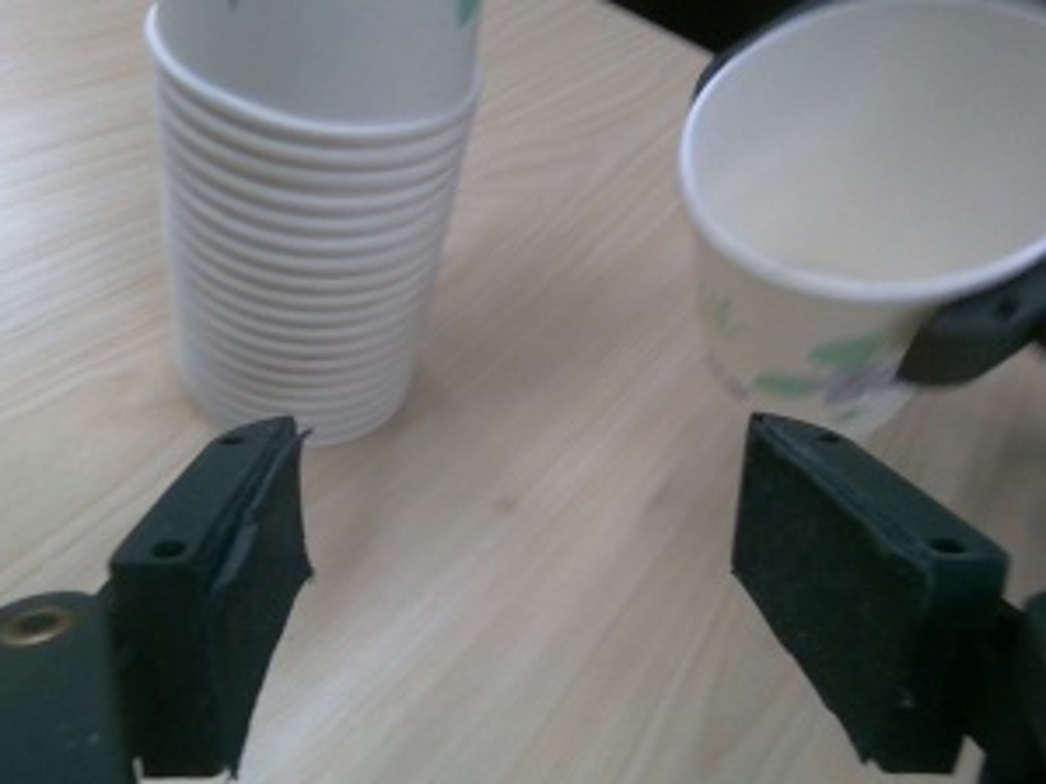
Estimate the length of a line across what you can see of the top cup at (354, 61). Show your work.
Actual span ≈ 5.9 cm
Opposite edges: (176, 61), (474, 61)
Span in pixels = 474 - 176 = 298 px
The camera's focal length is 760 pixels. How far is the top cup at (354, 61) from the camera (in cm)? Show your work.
Depth = focal length × actual span / span in pixels = 760 × 5.9 / 298 = 15.0 cm
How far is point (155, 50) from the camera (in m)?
0.15
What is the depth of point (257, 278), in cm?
17.5
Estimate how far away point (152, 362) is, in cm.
23.0
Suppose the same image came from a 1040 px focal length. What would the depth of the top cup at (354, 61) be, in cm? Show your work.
Depth = focal length × actual span / span in pixels = 1040 × 5.9 / 298 = 20.6 cm
